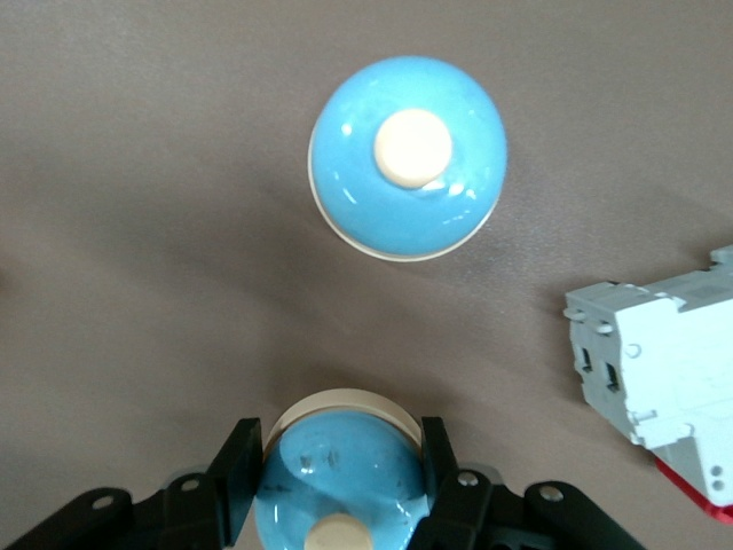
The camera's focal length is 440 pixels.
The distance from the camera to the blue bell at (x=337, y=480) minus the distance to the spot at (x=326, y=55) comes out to -2cm.
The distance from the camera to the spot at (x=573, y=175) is 15cm.
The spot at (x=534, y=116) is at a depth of 15cm.
